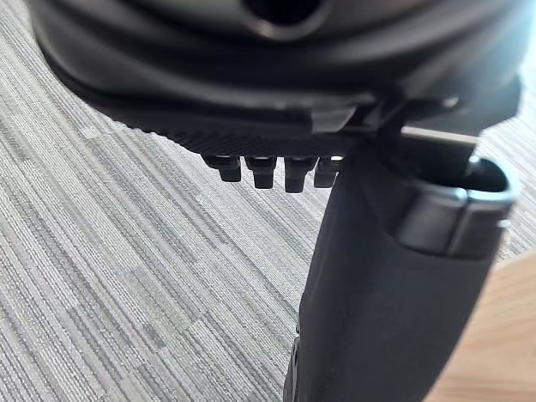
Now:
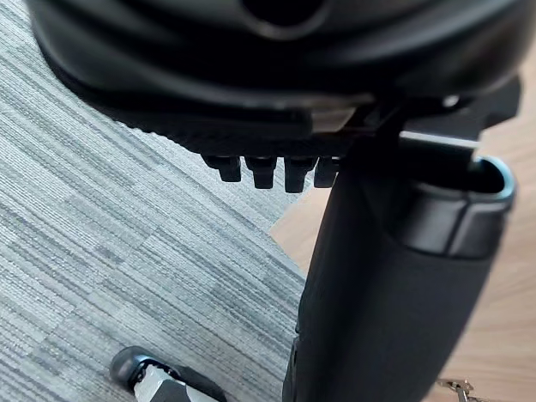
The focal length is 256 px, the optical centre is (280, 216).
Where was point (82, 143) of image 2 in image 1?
[161, 215]
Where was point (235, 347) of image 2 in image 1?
out of view
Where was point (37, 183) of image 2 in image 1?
[112, 249]
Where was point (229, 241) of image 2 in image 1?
[275, 341]
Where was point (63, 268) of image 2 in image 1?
[108, 343]
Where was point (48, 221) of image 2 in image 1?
[110, 289]
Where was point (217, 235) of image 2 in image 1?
[263, 332]
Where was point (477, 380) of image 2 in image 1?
out of view
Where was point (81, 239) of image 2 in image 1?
[133, 313]
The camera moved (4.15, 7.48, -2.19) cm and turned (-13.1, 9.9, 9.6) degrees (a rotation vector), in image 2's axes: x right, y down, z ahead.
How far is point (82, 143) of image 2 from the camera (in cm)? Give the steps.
Match in image 1: (161, 215)
Lens distortion: small
Without the rotation = (161, 215) rotated by (13.1, -9.9, -9.6) degrees = (95, 179)
Parallax in y = 179 - 143 = 36 px
Pixels from centre = 179 - 216 = -37 px
Depth = (focal length * move down - pixels from centre * move ahead) / parallax = (256 * 7.48 - (-37) * (-2.19)) / 36 = (1914.88 - 81.03) / 36 = 1833.85 / 36 = 50.9 cm
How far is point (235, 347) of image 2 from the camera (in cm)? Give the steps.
Match in image 1: out of view, so can't triangulate
Depth by eye ≈ 47.8 cm
